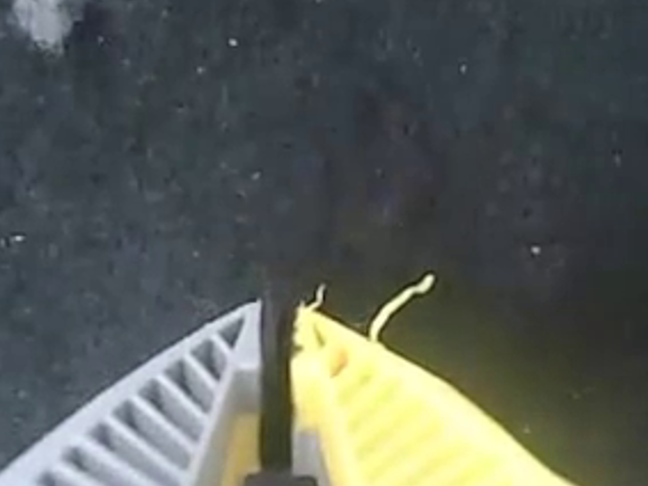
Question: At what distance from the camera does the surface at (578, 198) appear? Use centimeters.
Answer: 13.3 cm.

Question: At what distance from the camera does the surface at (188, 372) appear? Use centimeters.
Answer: 11.6 cm.

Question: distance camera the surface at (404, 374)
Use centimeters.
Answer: 11.3 cm.

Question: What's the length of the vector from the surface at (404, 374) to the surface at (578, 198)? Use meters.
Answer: 0.037 m.

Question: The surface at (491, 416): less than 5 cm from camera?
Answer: No.

